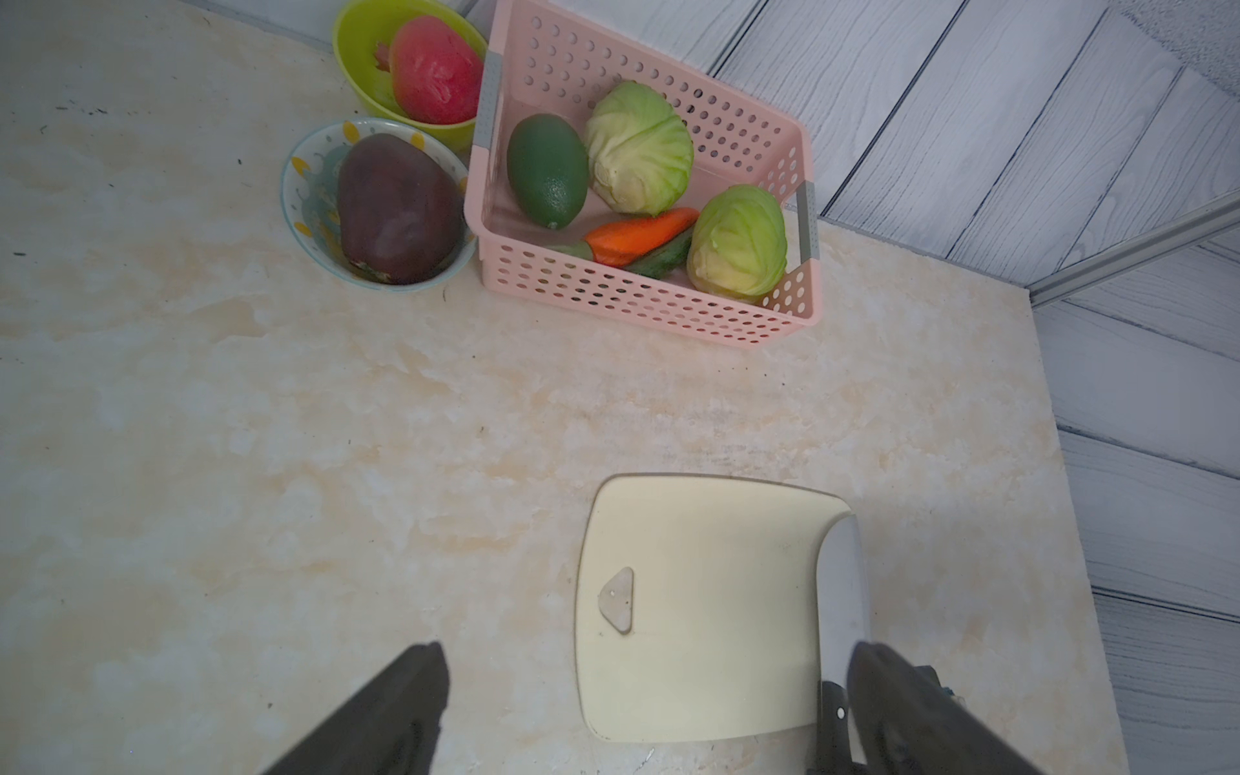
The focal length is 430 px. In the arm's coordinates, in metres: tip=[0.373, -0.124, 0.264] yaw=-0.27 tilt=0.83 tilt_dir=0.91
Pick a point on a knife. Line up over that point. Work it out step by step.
Knife: pixel (841, 563)
Spot straight below the gripper: (497, 567)
Offset right in the picture ≈ 0.328 m
Offset up in the picture ≈ -0.005 m
Picture right, in the arm's axes = (cos(yaw), sin(yaw)) = (cos(-0.27), sin(-0.27)) = (0.964, -0.267)
Picture up, in the arm's axes = (-sin(yaw), cos(yaw)) = (0.267, 0.964)
Move = offset right × picture right + offset up × picture up = 0.328 × (0.964, -0.267) + (-0.005) × (0.267, 0.964) = (0.315, -0.092) m
New position = tip + move = (0.373, -0.124) + (0.315, -0.092) = (0.688, -0.216) m
Distance to move = √(0.315² + (-0.092)²) = 0.328 m
Already lined up (within 0.02 m)? 0.328 ≥ 0.02, so no
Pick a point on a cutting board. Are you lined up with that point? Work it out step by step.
Cutting board: pixel (699, 553)
Spot straight below the gripper: (497, 567)
Offset right in the picture ≈ 0.167 m
Offset up in the picture ≈ 0.007 m
Picture right, in the arm's axes = (cos(yaw), sin(yaw)) = (cos(-0.27), sin(-0.27)) = (0.964, -0.267)
Picture up, in the arm's axes = (-sin(yaw), cos(yaw)) = (0.267, 0.964)
Move = offset right × picture right + offset up × picture up = 0.167 × (0.964, -0.267) + 0.007 × (0.267, 0.964) = (0.163, -0.038) m
New position = tip + move = (0.373, -0.124) + (0.163, -0.038) = (0.536, -0.162) m
Distance to move = √(0.163² + (-0.038)²) = 0.167 m
Lined up (within 0.02 m)? 0.167 ≥ 0.02, so no
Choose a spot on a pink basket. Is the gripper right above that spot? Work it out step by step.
Pink basket: pixel (557, 60)
Spot straight below the gripper: (497, 567)
Offset right in the picture ≈ 0.011 m
Offset up in the picture ≈ 0.390 m
Picture right, in the arm's axes = (cos(yaw), sin(yaw)) = (cos(-0.27), sin(-0.27)) = (0.964, -0.267)
Picture up, in the arm's axes = (-sin(yaw), cos(yaw)) = (0.267, 0.964)
Move = offset right × picture right + offset up × picture up = 0.011 × (0.964, -0.267) + 0.390 × (0.267, 0.964) = (0.115, 0.373) m
New position = tip + move = (0.373, -0.124) + (0.115, 0.373) = (0.488, 0.249) m
Distance to move = √(0.115² + 0.373²) = 0.390 m
Lined up (within 0.02 m)? 0.390 ≥ 0.02, so no
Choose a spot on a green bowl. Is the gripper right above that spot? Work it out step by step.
Green bowl: pixel (368, 33)
Spot straight below the gripper: (497, 567)
Offset right in the picture ≈ -0.132 m
Offset up in the picture ≈ 0.370 m
Picture right, in the arm's axes = (cos(yaw), sin(yaw)) = (cos(-0.27), sin(-0.27)) = (0.964, -0.267)
Picture up, in the arm's axes = (-sin(yaw), cos(yaw)) = (0.267, 0.964)
Move = offset right × picture right + offset up × picture up = -0.132 × (0.964, -0.267) + 0.370 × (0.267, 0.964) = (-0.028, 0.392) m
New position = tip + move = (0.373, -0.124) + (-0.028, 0.392) = (0.345, 0.268) m
Distance to move = √((-0.028)² + 0.392²) = 0.393 m
Lined up (within 0.02 m)? 0.393 ≥ 0.02, so no
